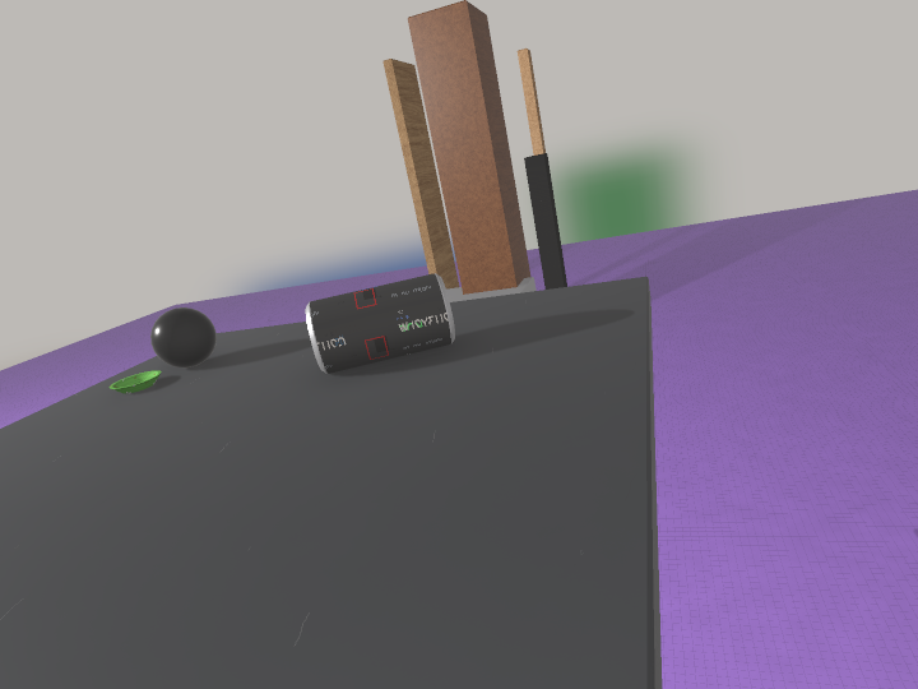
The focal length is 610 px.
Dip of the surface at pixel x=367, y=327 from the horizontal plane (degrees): 79
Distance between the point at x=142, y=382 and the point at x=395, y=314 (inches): 11.5
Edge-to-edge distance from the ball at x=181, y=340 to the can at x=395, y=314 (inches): 6.6
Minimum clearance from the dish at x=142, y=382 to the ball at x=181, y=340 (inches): 0.5
